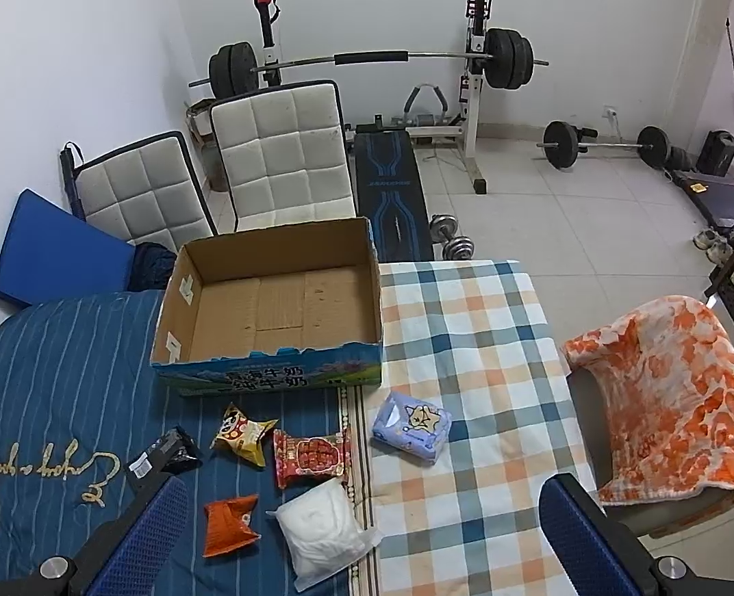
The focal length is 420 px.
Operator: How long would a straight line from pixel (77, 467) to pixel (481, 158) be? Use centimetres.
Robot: 226.5 centimeters
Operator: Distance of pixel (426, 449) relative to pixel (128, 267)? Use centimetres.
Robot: 100.0 centimeters
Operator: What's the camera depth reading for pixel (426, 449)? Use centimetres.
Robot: 50.4 centimeters
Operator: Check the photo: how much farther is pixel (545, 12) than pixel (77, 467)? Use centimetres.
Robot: 117.5 centimeters
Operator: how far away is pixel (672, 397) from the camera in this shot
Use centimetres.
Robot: 54.6 centimeters
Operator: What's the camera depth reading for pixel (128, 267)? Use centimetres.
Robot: 108.3 centimeters
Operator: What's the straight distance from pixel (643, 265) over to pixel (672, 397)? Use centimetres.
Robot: 142.2 centimeters
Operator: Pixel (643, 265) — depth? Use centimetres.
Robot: 168.0 centimeters
